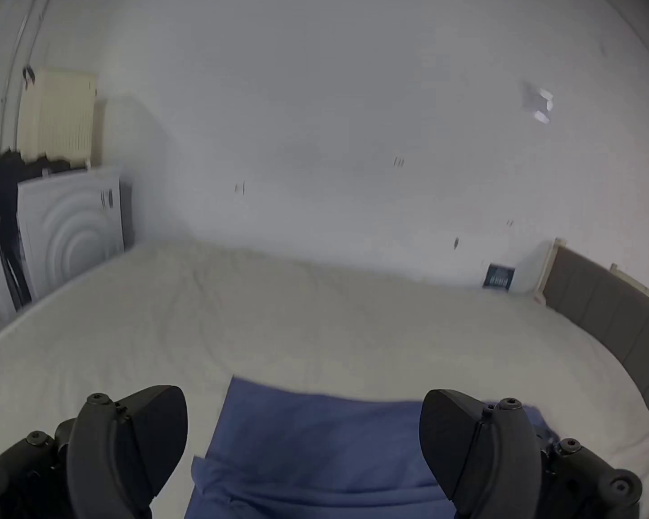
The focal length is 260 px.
Q1. Need the closer of pixel (298, 279) and pixel (191, 349) to the camera.
A. pixel (191, 349)
B. pixel (298, 279)
A1. A.

Q2. Need the closer of pixel (312, 312) and pixel (146, 409) to the camera.
A. pixel (312, 312)
B. pixel (146, 409)
A2. B.

Q3. Need the closer of pixel (339, 431) and pixel (104, 228) to the camera.
A. pixel (104, 228)
B. pixel (339, 431)
A3. B.

Q4. Estimate how far from the lens pixel (430, 145) is.
A. 5477mm
B. 948mm
C. 3052mm
D. 1701mm
A4. B.

Q5. Distance, pixel (430, 145) to pixel (191, 349)?
A. 603mm
B. 1967mm
C. 1089mm
D. 334mm
A5. C.

Q6. How far is pixel (339, 431) from pixel (312, 312)?
A. 364mm
B. 790mm
A6. A.

Q7. how far pixel (104, 228) from pixel (146, 409)
A. 651mm
B. 342mm
C. 179mm
D. 1241mm
A7. D.

